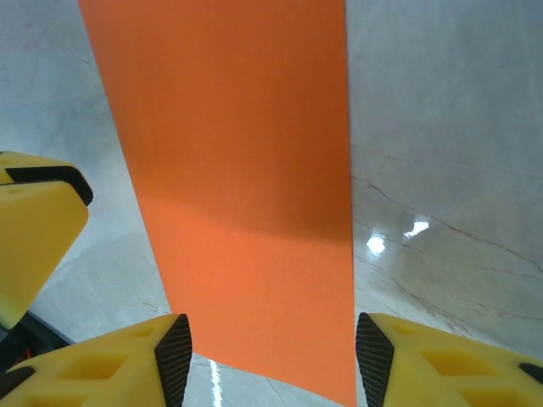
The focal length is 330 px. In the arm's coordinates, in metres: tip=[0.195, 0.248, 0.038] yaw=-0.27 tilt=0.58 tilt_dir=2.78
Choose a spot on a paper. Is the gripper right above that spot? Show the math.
Paper: at (229, 153)
Where the gripper would land: (319, 276)
Gap right in the image ≈ -0.036 m
Gap up in the image ≈ 0.040 m
Image right, in the arm's axes = (cos(yaw), sin(yaw)) = (cos(-0.27), sin(-0.27)) = (0.964, -0.267)
Image up, in the arm's axes = (-sin(yaw), cos(yaw)) = (0.267, 0.964)
Move = gap right × image right + gap up × image up = -0.036 × (0.964, -0.267) + 0.040 × (0.267, 0.964) = (-0.024, 0.048) m
Target = tip + move = (0.195, 0.248) + (-0.024, 0.048) = (0.171, 0.296) m
Distance to move = √((-0.024)² + 0.048²) = 0.054 m
Lined up (within 0.02 m)? 0.054 ≥ 0.02, so no
